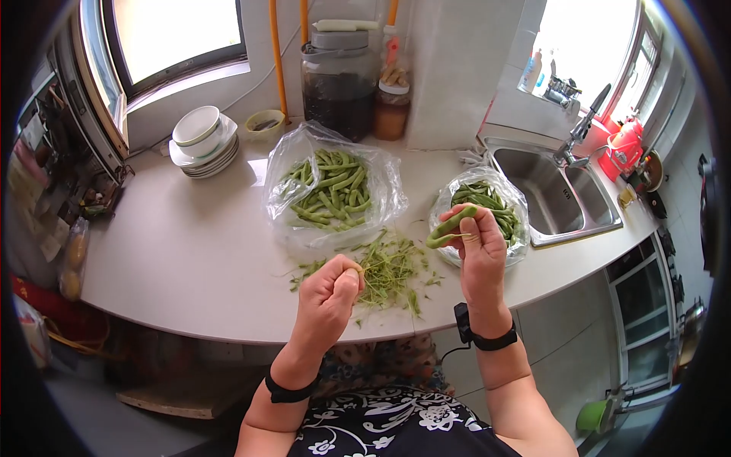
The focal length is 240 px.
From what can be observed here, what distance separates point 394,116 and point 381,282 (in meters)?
0.399

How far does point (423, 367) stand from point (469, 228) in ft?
1.310

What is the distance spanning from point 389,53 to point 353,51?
10.7 centimetres

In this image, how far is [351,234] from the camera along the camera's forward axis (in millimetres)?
378

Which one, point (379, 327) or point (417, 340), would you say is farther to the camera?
point (417, 340)

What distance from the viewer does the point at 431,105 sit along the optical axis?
0.457 meters

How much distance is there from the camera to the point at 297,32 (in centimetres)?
39.8

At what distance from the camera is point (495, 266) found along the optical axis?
231mm

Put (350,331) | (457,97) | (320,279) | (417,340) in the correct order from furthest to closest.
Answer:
(417,340), (457,97), (350,331), (320,279)

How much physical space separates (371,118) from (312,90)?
17.4 centimetres

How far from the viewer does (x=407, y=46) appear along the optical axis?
1.425 feet

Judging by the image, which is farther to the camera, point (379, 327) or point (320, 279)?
point (379, 327)

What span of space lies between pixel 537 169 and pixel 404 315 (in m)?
0.828

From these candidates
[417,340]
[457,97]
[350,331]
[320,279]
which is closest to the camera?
[320,279]

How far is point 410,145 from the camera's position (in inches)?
22.22

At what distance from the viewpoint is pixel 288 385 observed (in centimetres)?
21.5

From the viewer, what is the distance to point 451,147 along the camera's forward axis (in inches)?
22.32

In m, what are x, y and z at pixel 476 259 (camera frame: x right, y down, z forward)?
(0.127, 0.046, 0.240)

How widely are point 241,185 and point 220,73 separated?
0.371m

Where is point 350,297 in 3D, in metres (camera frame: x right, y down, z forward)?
(-0.012, 0.075, 0.216)

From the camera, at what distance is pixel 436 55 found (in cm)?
35.4

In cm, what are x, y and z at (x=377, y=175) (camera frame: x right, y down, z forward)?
(2.7, -8.3, 44.4)
